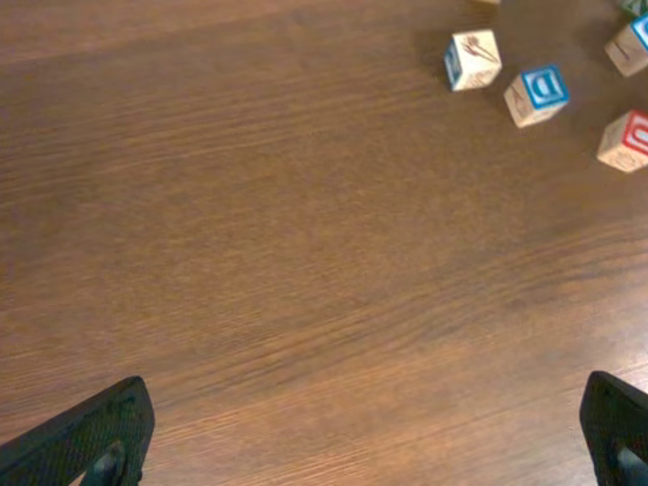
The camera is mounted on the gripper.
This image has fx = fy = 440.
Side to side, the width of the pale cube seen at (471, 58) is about 3.8 centimeters.
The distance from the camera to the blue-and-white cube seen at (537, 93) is 31.5 centimeters.
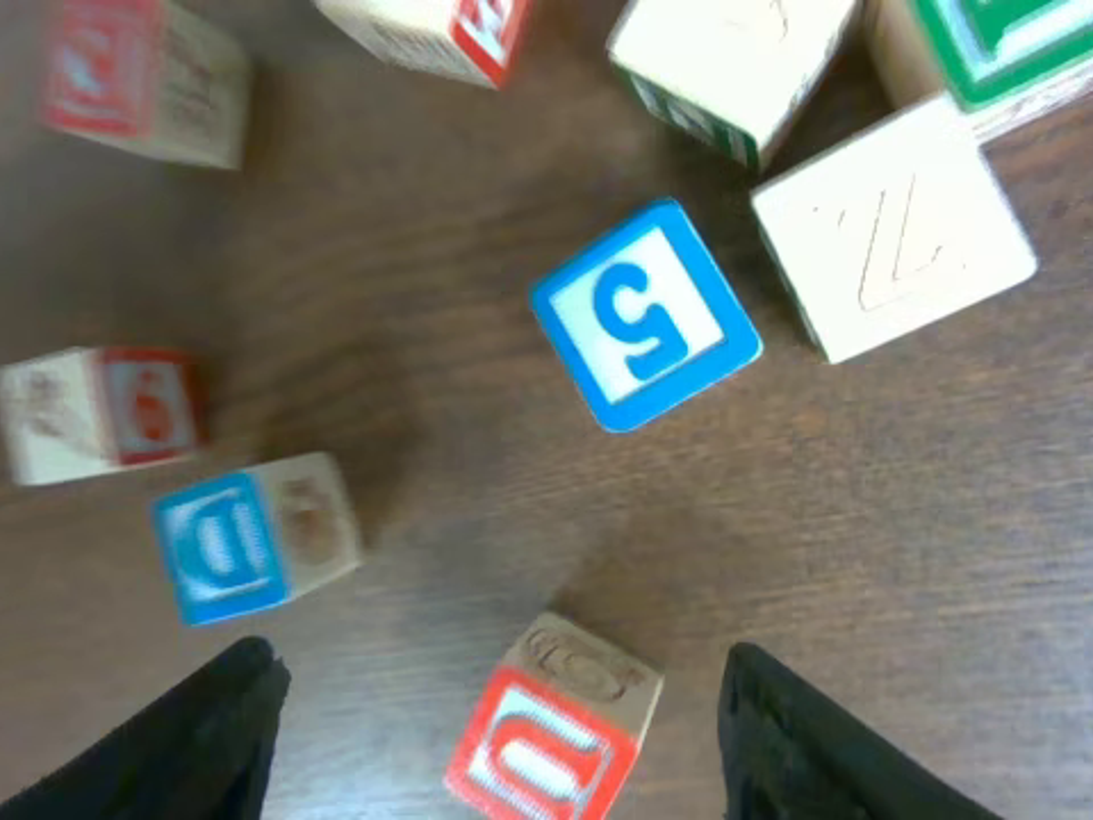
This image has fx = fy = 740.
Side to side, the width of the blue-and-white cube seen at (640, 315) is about 3.0 centimeters.
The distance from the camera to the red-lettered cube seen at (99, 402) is 17.1 centimeters.
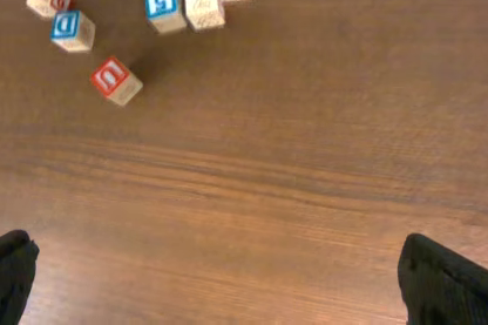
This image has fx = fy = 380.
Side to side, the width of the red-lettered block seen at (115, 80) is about 4.0 centimeters.
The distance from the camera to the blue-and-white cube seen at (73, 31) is 37.4 centimeters.
